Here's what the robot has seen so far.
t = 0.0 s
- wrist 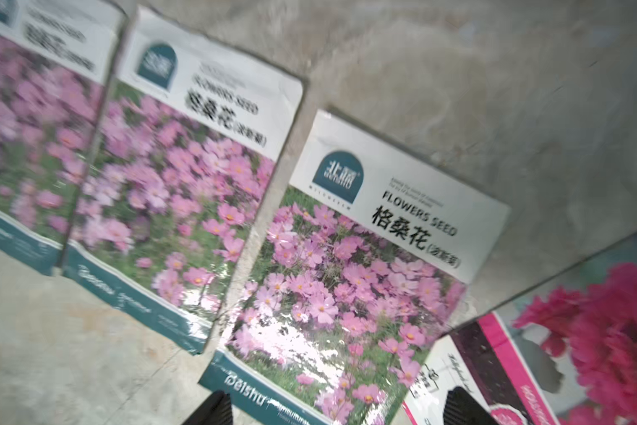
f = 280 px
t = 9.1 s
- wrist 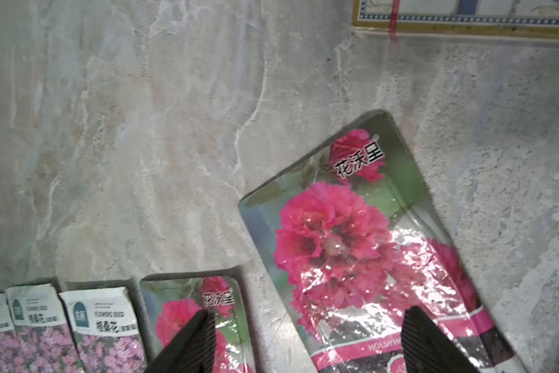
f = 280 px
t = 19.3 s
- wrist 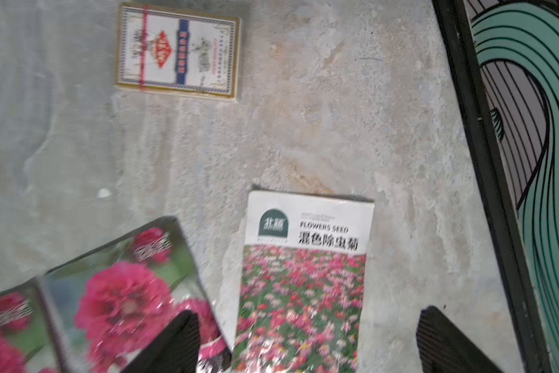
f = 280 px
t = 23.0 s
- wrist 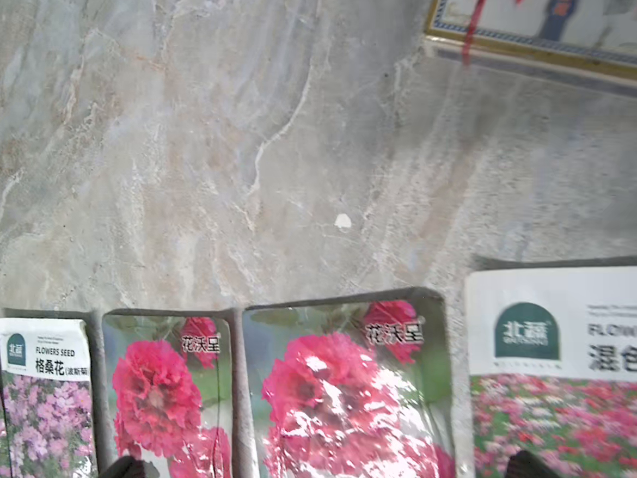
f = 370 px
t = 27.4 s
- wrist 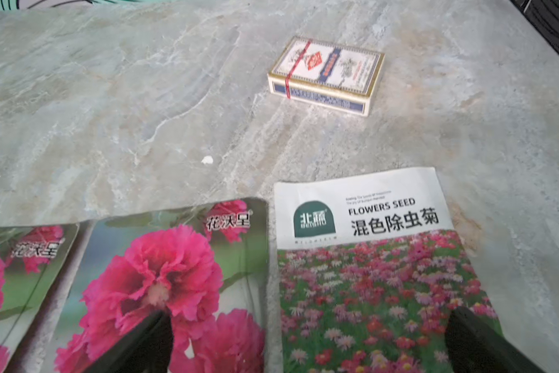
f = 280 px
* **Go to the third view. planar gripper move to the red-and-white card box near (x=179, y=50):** Left 95 mm / up 64 mm
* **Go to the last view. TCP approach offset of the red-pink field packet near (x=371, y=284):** 51 mm
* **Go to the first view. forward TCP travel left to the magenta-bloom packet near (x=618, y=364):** 43 mm
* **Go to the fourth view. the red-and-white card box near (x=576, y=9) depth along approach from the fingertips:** 99 mm
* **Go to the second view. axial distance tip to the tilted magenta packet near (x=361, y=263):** 61 mm
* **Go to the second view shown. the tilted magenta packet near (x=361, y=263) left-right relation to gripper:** Right
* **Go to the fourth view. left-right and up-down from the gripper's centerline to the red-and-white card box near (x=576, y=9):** Right 96 mm / up 107 mm
